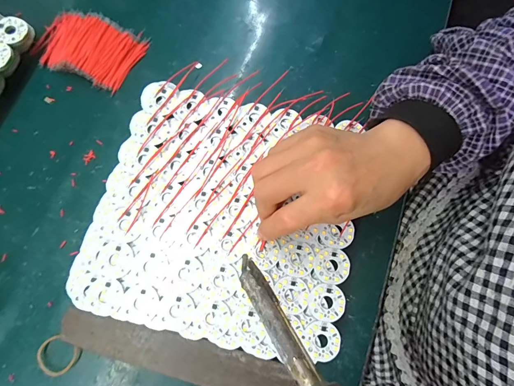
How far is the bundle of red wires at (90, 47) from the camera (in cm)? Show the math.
Edge pixels: (45, 27), (135, 66)
Physical span ≈ 10.3 cm
Span in the image = √((135 - 45)² + (66 - 27)²) = 98 px
Focal length ≈ 320 px
Distance from the camera = focal length · physical span / span in the image = 320 · 10.3 / 98 = 33.6 cm
